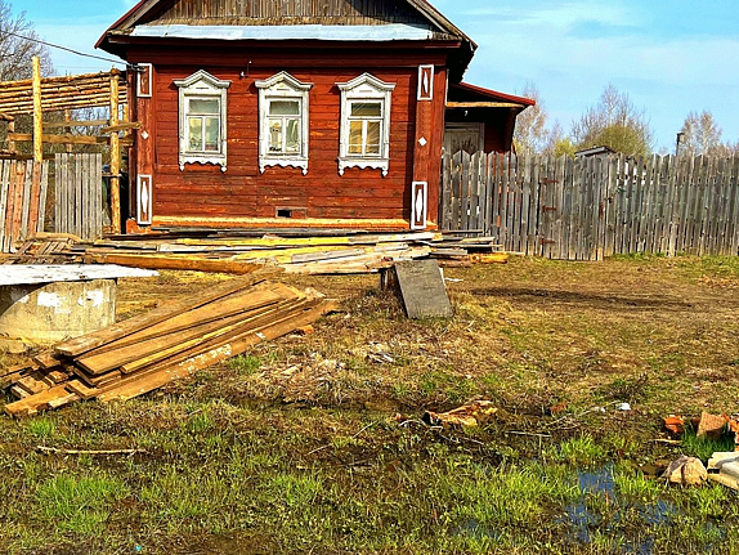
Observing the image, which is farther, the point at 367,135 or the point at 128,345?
the point at 367,135

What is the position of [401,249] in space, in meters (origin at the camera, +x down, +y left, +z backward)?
(-0.49, -0.53, -15.25)

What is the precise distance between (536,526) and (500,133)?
18.9 m

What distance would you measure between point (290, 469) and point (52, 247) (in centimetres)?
764

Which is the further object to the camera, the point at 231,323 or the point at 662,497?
the point at 231,323

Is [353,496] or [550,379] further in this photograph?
[550,379]

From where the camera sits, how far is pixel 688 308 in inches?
469

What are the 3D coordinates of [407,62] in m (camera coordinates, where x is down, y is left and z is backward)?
(-4.06, -0.70, -16.68)

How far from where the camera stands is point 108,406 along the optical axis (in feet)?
22.8

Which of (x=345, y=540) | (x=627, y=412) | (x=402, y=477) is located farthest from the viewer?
(x=627, y=412)

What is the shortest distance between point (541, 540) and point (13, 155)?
58.8ft

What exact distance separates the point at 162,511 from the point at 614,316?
7637mm

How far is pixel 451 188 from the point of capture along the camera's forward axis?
58.8 ft

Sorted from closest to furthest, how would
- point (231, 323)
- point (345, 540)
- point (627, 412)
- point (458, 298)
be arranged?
point (345, 540) < point (627, 412) < point (231, 323) < point (458, 298)

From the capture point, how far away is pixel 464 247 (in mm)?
17148

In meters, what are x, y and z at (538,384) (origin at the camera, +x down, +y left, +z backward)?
(0.95, -1.50, -7.92)

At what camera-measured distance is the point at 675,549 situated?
15.2ft

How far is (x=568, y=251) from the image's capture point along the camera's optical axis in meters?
18.1

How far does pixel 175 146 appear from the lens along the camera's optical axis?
17.0m

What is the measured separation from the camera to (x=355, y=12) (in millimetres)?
16697

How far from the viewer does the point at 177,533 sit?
457 cm

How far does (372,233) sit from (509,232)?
10.6 feet

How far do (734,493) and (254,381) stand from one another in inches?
157
